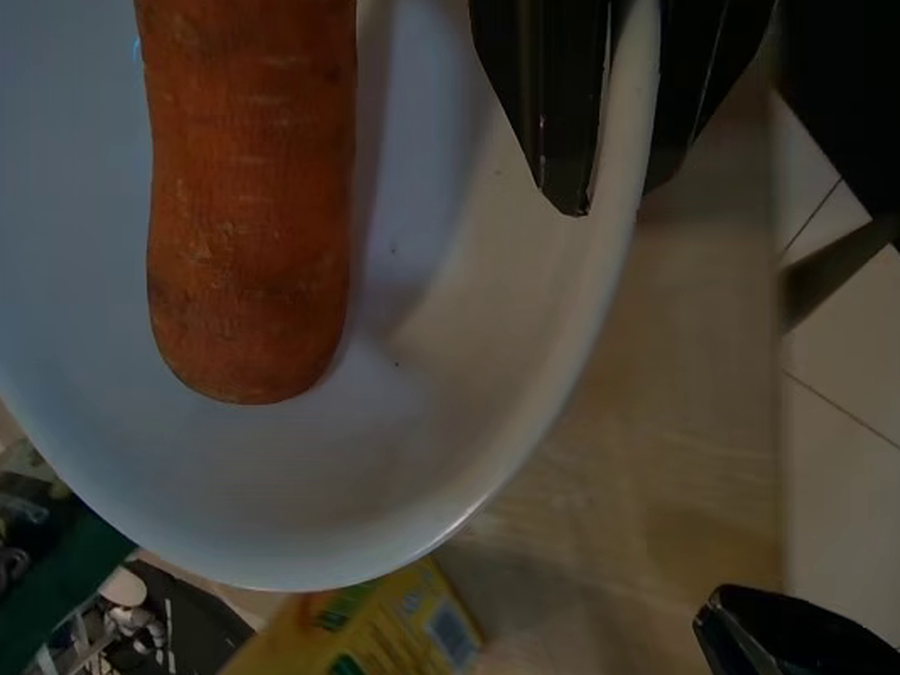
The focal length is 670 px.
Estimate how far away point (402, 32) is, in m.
0.129
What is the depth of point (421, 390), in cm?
12.1
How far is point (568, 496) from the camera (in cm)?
25.5
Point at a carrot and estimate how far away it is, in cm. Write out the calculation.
Pixel: (249, 127)
Edges: (151, 139), (356, 132)
Span in the image = sqrt((356 - 151)**2 + (139 - 132)**2) = 205 px
Actual span ~ 3.2 cm
Depth = focal length * actual span / span in the image = 670 * 3.2 / 205 = 10.5 cm
